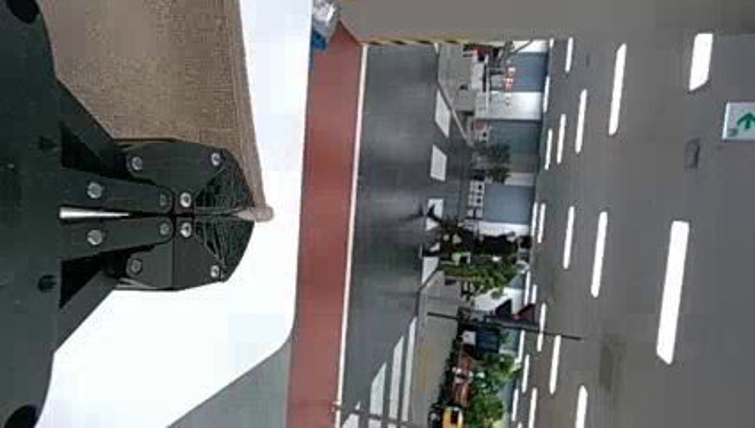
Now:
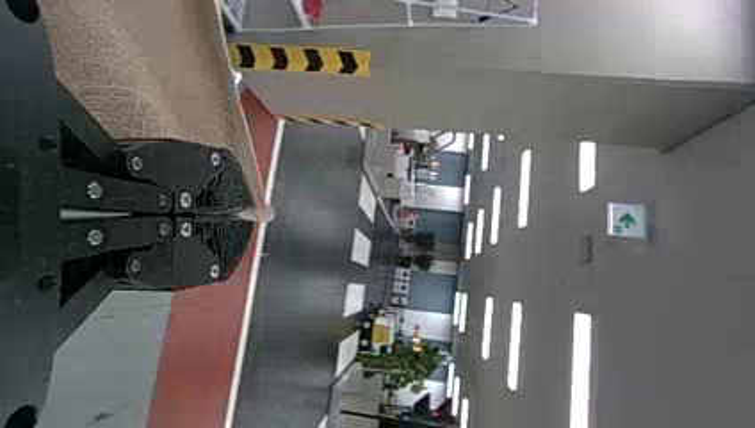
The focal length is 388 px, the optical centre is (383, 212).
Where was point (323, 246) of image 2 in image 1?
[405, 165]
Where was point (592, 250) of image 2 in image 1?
[698, 155]
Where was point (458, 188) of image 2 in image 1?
[536, 93]
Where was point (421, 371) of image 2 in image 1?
[499, 279]
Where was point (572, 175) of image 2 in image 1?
[679, 72]
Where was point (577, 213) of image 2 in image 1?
[685, 115]
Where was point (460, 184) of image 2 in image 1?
[538, 89]
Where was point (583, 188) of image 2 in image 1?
[692, 86]
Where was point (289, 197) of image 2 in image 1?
[373, 118]
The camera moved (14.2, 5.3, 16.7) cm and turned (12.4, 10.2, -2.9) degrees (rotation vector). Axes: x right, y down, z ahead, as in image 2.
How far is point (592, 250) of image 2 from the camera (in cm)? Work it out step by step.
Match in image 1: (698, 155)
Lens distortion: small
Without the rotation = (698, 155) rotated by (-12.4, -10.2, 2.9) degrees = (596, 254)
Disparity in x = 596 - 592 = 4 px, too small to triangulate
Estimated depth ≈ 348.7 cm
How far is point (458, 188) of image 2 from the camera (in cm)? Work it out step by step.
Match in image 1: (536, 93)
Lens distortion: small
Without the rotation = (536, 93) rotated by (-12.4, -10.2, 2.9) degrees = (460, 190)
Disparity in x = 460 - 458 = 2 px, too small to triangulate
Estimated depth ≈ 1451.1 cm
